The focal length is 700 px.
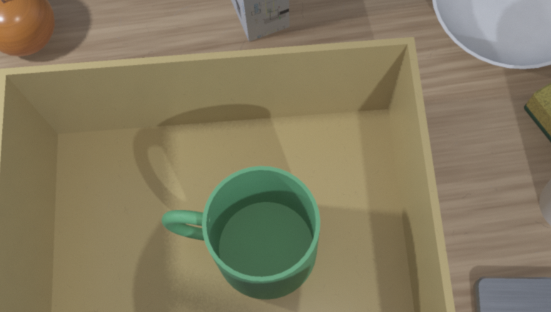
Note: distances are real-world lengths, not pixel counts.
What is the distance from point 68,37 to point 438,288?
0.405 metres

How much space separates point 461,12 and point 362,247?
0.775ft

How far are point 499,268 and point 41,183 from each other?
0.375 metres

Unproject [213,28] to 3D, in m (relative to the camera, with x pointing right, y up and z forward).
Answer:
(-0.058, 0.117, 0.649)

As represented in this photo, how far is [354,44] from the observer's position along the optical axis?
50.5cm

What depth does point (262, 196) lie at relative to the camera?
1.868 ft

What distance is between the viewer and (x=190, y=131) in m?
0.612

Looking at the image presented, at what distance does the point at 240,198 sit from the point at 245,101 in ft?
0.267

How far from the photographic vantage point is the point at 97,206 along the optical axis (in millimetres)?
592

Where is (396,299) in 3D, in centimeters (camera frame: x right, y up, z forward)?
(9.6, -11.4, 55.9)

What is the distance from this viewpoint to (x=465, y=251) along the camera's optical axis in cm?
57.3

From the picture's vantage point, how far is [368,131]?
1.992 feet

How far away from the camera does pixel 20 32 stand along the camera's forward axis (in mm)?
599

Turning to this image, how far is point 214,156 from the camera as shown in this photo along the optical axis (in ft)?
1.981

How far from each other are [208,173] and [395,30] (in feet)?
0.707

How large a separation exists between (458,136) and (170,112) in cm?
24.6

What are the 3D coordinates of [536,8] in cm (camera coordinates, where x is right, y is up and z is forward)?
(23.6, 13.4, 64.1)

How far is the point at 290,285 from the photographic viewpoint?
52.7cm
